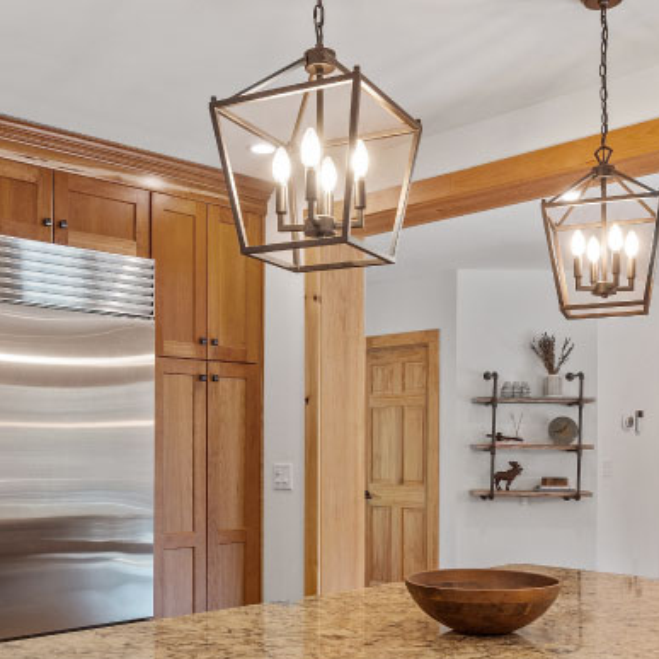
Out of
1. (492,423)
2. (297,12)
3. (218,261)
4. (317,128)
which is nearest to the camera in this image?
(317,128)

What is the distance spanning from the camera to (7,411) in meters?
3.52

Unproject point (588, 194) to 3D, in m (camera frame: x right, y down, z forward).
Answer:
(0.77, -0.39, 2.97)

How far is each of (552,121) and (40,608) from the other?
2635 millimetres

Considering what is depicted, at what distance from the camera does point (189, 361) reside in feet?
13.8

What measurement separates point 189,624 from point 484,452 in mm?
4829

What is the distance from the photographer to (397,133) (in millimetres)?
1799

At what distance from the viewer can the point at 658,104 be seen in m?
3.34

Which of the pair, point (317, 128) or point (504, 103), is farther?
point (504, 103)

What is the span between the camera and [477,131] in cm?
386

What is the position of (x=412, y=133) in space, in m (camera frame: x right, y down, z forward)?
(0.15, -0.35, 1.82)

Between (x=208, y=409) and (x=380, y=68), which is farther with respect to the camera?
(x=208, y=409)

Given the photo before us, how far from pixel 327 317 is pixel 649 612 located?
8.84 feet

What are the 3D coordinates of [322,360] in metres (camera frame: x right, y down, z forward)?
(-0.04, 0.16, 4.76)

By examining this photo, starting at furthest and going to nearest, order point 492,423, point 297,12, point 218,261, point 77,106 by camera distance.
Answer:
point 492,423 > point 218,261 > point 77,106 > point 297,12

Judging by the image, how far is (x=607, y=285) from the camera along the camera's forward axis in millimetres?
2570

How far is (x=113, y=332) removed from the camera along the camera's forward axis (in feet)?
12.7

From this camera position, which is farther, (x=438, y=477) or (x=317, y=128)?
(x=438, y=477)

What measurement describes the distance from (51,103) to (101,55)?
49cm

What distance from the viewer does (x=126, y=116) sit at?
3748 millimetres

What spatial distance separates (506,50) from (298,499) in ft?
7.67

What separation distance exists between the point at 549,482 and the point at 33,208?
426 centimetres

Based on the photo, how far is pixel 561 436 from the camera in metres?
6.73
